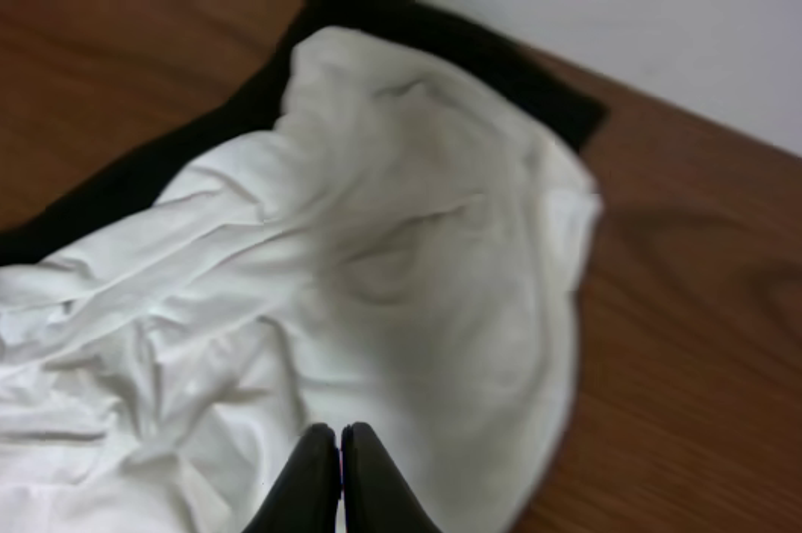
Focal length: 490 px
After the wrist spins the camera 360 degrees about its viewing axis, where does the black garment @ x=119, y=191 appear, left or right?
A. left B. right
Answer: A. left
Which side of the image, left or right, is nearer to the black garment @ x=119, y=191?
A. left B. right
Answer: A. left
